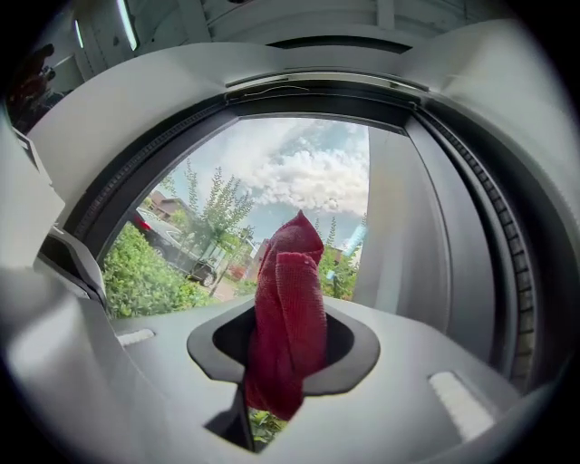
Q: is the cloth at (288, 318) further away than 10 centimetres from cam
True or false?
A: False
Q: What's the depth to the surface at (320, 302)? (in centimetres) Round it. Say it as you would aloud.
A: Six centimetres
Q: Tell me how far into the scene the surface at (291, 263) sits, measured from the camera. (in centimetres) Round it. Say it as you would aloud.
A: Seven centimetres
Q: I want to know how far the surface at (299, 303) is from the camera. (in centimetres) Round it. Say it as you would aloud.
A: Six centimetres
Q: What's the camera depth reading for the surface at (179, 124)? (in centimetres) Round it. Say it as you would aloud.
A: Twenty-nine centimetres
